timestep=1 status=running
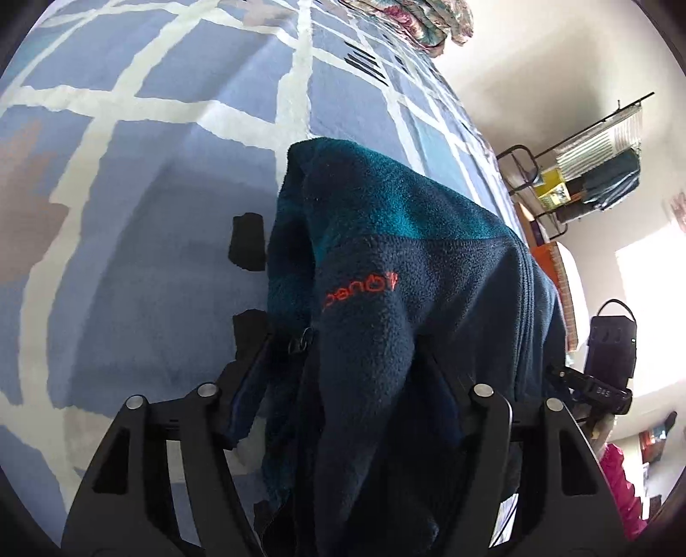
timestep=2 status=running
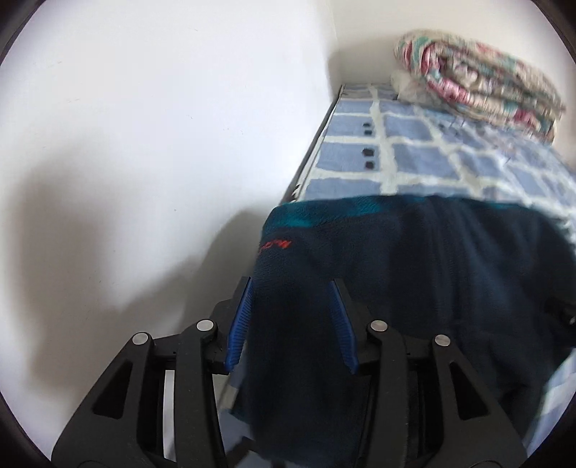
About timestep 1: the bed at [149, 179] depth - 109 millimetres
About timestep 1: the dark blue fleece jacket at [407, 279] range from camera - 88 millimetres
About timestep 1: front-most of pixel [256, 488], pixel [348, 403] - Pixel [348, 403]
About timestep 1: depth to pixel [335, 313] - 77 millimetres
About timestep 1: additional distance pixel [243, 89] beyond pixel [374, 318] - 92 millimetres
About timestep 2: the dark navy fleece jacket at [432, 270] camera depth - 125 millimetres
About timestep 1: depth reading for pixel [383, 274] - 78 millimetres
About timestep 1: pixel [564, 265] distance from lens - 1205 millimetres
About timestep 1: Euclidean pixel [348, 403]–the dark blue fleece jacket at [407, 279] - 45 millimetres
